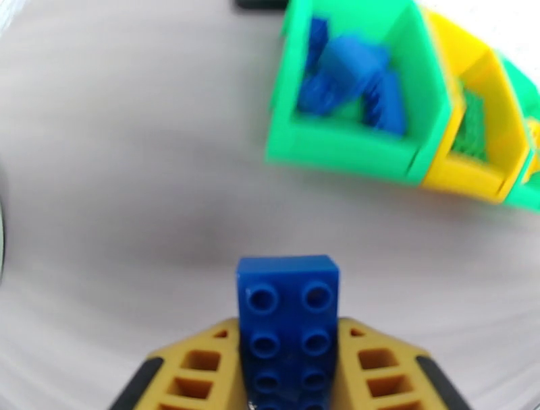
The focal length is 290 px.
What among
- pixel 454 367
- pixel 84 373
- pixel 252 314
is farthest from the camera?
pixel 454 367

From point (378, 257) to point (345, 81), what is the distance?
0.458 feet

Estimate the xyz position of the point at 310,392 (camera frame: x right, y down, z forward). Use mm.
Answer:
(9, 65, 76)

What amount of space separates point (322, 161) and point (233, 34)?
16.1cm

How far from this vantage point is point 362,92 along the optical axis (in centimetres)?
22.2

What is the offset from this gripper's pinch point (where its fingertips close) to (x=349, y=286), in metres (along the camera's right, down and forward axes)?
(0.048, 0.020, 0.110)

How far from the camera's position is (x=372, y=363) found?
0.227 feet

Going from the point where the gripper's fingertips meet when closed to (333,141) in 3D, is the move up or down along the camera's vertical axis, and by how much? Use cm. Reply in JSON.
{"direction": "up", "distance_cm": 8.3}

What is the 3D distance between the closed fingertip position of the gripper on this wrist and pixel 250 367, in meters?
0.020

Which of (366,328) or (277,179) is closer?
(366,328)

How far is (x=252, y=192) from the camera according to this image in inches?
7.95

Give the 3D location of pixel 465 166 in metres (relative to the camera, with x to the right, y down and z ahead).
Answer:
(0.151, -0.025, 0.195)

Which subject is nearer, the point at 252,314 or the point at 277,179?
the point at 252,314

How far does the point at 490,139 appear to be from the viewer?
0.764 feet

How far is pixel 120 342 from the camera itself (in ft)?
0.503

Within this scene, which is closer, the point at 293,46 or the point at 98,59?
the point at 293,46

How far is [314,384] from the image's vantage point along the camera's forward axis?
0.075 metres

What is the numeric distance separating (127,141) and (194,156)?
57 mm

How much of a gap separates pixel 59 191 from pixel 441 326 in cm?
35.0

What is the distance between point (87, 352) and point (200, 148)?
0.186m

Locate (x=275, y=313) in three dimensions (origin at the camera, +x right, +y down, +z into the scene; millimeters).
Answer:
(-2, 35, 78)

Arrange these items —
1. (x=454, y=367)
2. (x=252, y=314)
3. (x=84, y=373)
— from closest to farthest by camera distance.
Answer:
1. (x=252, y=314)
2. (x=84, y=373)
3. (x=454, y=367)

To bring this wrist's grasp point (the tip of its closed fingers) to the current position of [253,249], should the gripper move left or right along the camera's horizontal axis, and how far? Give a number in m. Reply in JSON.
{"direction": "left", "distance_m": 0.023}

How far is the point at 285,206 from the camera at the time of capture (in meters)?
0.205

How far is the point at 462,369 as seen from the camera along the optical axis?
0.658 ft

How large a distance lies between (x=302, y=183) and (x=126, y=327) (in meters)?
0.171

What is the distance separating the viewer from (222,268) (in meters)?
0.184
